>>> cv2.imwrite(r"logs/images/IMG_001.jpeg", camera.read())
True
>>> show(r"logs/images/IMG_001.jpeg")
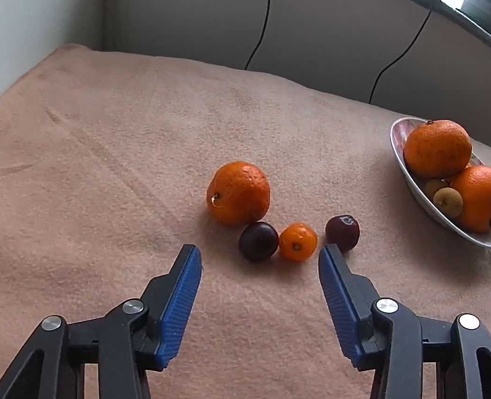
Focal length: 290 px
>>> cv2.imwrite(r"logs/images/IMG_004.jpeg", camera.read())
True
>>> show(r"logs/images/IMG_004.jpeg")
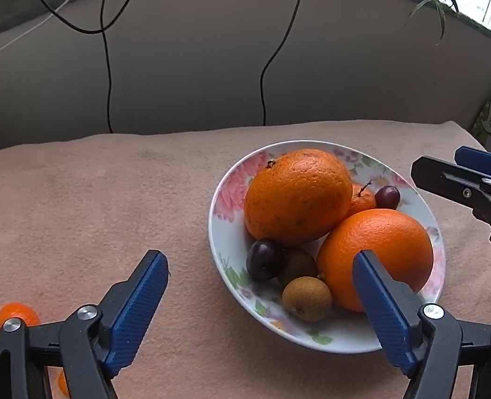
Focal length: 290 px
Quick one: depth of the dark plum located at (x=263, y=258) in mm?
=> 160 mm
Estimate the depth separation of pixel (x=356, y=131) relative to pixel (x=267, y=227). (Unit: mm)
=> 156 mm
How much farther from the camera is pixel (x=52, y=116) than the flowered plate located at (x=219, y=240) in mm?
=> 185 mm
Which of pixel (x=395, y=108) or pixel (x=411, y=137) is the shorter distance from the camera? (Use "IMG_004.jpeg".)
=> pixel (x=411, y=137)
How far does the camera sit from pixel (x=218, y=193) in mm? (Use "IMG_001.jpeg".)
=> 169 mm
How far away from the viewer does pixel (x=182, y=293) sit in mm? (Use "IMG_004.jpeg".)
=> 179 mm
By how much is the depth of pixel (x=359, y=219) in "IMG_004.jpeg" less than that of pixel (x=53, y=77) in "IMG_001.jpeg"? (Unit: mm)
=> 77 mm
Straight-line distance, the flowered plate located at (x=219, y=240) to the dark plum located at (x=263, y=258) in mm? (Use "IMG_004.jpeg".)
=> 32 mm
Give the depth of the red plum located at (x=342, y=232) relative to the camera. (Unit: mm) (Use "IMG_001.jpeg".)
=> 182 mm
